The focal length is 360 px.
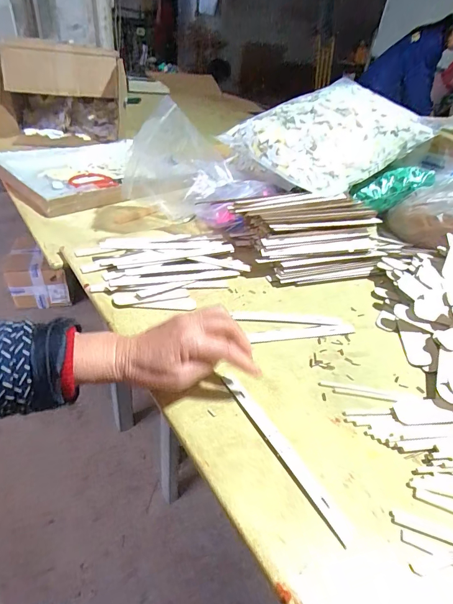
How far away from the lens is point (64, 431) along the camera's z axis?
111.6cm

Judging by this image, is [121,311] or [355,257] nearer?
[121,311]

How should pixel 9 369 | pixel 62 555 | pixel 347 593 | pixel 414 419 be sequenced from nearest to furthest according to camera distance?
pixel 347 593 → pixel 9 369 → pixel 414 419 → pixel 62 555

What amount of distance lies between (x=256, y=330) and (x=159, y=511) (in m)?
0.724

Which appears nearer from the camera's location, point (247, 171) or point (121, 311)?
point (121, 311)

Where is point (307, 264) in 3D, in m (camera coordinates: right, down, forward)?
(0.132, -0.061, 0.586)

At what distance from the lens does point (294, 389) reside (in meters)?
0.408

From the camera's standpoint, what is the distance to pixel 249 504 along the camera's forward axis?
30.1 centimetres

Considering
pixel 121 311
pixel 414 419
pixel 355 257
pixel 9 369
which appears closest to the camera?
pixel 9 369

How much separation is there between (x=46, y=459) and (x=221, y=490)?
0.942 m

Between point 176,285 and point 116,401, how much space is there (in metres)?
0.791

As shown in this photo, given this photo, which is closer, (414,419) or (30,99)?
(414,419)

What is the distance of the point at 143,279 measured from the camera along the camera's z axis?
52.8cm

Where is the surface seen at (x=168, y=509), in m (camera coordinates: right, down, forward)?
(-0.155, 0.554, 0.945)

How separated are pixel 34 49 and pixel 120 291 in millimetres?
844

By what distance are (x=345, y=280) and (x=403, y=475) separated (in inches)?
13.09

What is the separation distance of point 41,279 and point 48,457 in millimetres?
657

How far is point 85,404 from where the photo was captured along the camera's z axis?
1.174 meters

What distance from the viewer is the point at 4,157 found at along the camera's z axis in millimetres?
838

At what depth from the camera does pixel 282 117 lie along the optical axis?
68.2 centimetres

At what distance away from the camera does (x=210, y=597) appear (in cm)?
81.2

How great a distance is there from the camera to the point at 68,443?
1083mm

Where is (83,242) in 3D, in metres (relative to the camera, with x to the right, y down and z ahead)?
(-0.242, -0.101, 0.620)
